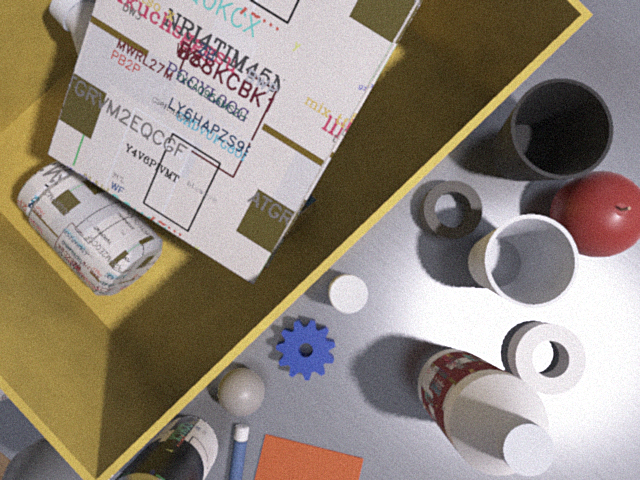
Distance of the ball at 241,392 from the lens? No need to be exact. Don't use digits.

Forty-two centimetres

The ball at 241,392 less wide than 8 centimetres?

Yes

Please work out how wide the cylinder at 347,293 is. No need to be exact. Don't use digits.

Three centimetres

